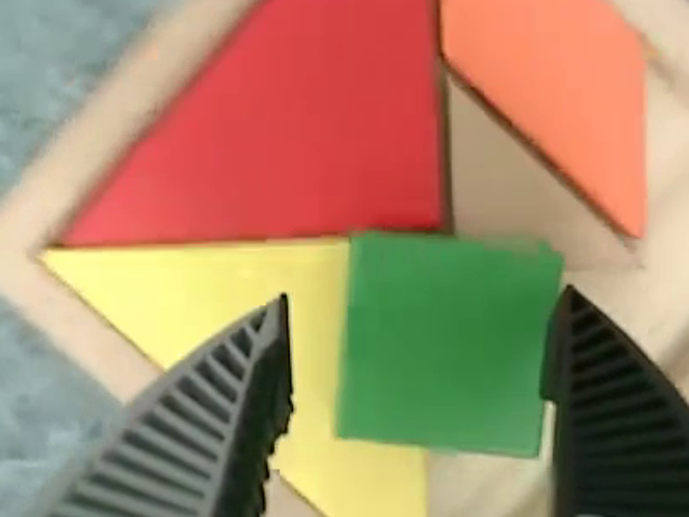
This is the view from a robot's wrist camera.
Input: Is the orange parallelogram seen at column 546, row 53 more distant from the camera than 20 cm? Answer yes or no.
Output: No.
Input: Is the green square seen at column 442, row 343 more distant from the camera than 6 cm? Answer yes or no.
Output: Yes.
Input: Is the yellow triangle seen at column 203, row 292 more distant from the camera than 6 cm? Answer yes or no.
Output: Yes.
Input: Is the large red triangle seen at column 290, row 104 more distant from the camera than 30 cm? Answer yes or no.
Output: No.
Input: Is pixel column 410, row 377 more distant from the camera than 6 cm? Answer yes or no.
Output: Yes.
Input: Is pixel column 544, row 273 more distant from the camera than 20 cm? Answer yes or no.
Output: No.
